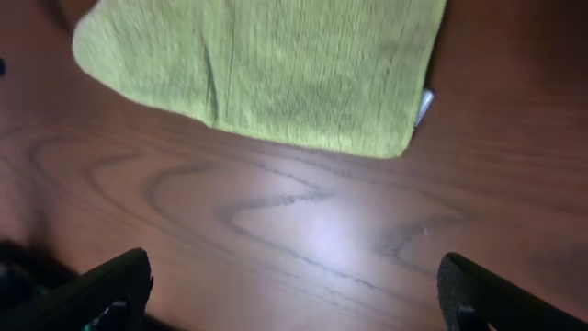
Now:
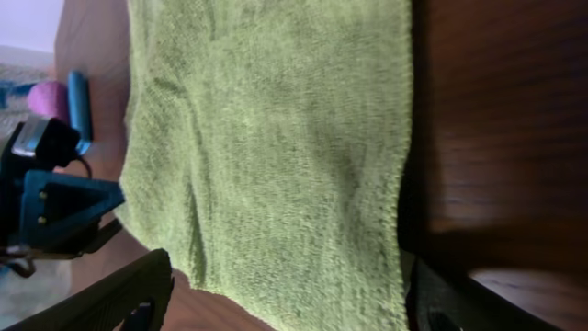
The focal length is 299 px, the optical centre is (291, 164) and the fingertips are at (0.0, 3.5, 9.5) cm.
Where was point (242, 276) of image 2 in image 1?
[273, 111]
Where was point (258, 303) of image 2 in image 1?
[295, 127]
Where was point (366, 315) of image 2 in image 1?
[395, 117]
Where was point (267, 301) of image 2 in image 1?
[306, 123]
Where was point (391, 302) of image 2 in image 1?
[411, 110]
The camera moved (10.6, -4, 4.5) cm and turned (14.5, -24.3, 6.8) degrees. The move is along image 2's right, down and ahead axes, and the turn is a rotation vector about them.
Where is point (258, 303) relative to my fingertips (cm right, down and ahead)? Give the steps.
Same point in image 1: (295, 127)
Lens distortion: small
Without the rotation = (295, 127) rotated by (-14.5, 24.3, -6.8) degrees = (431, 196)
Shift in x = 431 - 258 = 173 px
Pixels from centre = 431 - 291 = 140 px
Depth = (focal length · move right - pixels from centre · move ahead) / shift = (299 · 10.6 - 140 · 4.5) / 173 = (3169.4 - 630) / 173 = 2539.4 / 173 = 14.7 cm
Right of the camera = (x - centre x) · depth / focal length = (258 - 291) · 14.7 / 299 = -1.6 cm
Down from the camera = (y - centre y) · depth / focal length = (303 - 164) · 14.7 / 299 = 6.8 cm
Offset = (right, down, depth) - fingertips = (-1.6, 6.8, 14.7) - (0.0, 3.5, 9.5) = (-1.6, 3.3, 5.2) cm
Would closing now pinch that exact spot? no
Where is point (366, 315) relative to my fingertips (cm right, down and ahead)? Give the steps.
Same point in image 1: (395, 117)
Lens distortion: small
Without the rotation = (395, 117) rotated by (-14.5, 24.3, -6.8) degrees = (567, 167)
Shift in x = 567 - 366 = 201 px
Pixels from centre = 567 - 291 = 276 px
Depth = (focal length · move right - pixels from centre · move ahead) / shift = (299 · 10.6 - 276 · 4.5) / 201 = (3169.4 - 1242) / 201 = 1927.4 / 201 = 9.6 cm
Right of the camera = (x - centre x) · depth / focal length = (366 - 291) · 9.6 / 299 = 2.4 cm
Down from the camera = (y - centre y) · depth / focal length = (315 - 164) · 9.6 / 299 = 4.8 cm
Offset = (right, down, depth) - fingertips = (2.4, 4.8, 9.6) - (0.0, 3.5, 9.5) = (2.4, 1.3, 0.1) cm
Would closing now pinch that exact spot? maybe
